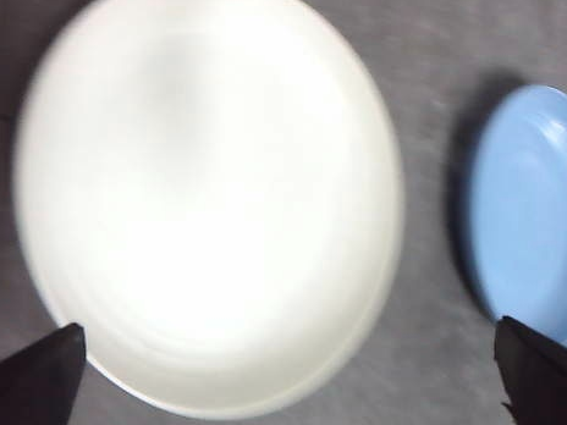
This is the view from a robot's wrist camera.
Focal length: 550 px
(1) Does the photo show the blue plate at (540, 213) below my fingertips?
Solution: No
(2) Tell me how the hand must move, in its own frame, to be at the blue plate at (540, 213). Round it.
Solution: Right: 20 centimetres, down: 9 centimetres, forward: 31 centimetres
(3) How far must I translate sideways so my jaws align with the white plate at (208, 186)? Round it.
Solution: Left: 4 centimetres
